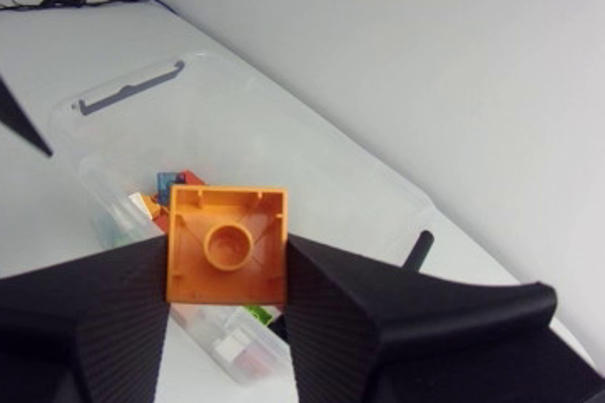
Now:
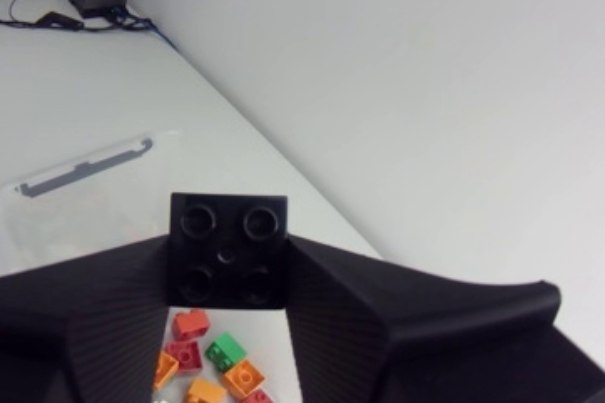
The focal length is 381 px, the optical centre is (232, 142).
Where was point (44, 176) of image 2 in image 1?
[95, 94]
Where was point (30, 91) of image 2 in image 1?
[48, 61]
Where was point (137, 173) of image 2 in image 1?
[174, 93]
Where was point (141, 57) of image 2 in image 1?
[145, 22]
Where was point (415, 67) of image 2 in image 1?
out of view
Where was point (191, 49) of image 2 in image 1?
[190, 11]
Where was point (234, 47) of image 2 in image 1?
[232, 2]
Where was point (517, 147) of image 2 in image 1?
[496, 51]
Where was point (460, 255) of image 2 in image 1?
[462, 157]
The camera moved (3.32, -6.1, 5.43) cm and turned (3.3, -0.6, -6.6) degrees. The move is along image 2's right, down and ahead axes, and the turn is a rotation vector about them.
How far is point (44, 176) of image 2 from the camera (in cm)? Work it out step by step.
Match in image 1: (95, 94)
Lens distortion: too large to triangulate
Estimated depth ≈ 25.6 cm
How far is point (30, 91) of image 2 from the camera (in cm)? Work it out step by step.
Match in image 1: (48, 61)
Lens distortion: too large to triangulate
Estimated depth ≈ 58.7 cm
